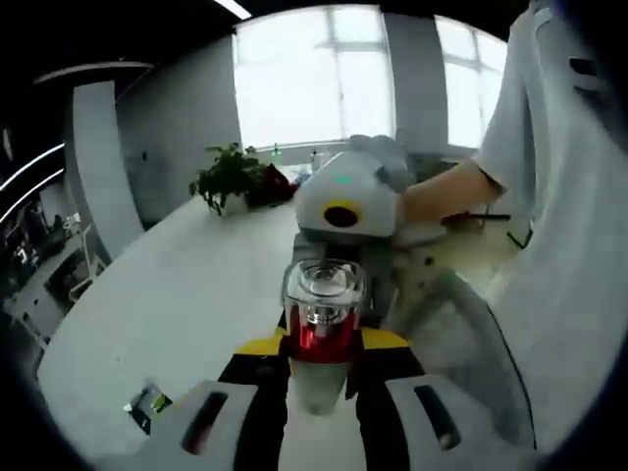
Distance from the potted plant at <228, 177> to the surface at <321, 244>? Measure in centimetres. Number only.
81.0
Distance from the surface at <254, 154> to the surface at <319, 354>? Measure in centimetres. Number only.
107.9
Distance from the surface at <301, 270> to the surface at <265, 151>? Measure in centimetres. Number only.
244.3
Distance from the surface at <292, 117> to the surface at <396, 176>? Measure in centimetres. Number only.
235.1
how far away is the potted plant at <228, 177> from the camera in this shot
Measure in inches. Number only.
32.8
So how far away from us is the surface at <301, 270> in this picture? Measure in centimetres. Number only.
10.8
